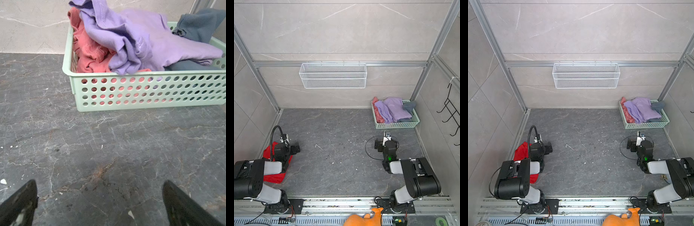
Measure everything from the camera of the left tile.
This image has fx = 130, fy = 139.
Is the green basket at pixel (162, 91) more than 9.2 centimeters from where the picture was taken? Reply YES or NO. YES
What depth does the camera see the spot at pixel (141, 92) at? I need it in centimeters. 22.1 centimeters
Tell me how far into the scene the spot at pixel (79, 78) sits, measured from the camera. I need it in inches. 6.9 inches
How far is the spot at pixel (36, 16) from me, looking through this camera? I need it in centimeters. 32.8 centimeters
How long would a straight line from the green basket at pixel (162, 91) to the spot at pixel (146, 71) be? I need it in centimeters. 5.7 centimeters
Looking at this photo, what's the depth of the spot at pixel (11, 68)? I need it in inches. 11.8 inches
